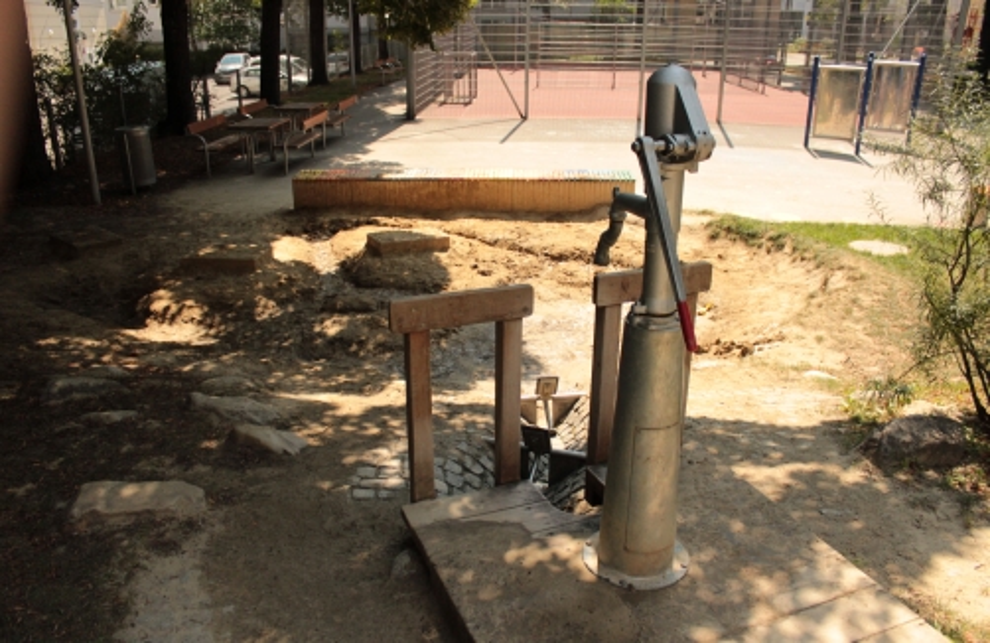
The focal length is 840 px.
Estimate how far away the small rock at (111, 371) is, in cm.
550.4
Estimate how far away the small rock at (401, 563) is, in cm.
338.5
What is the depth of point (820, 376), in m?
6.232
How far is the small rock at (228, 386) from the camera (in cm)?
565.6
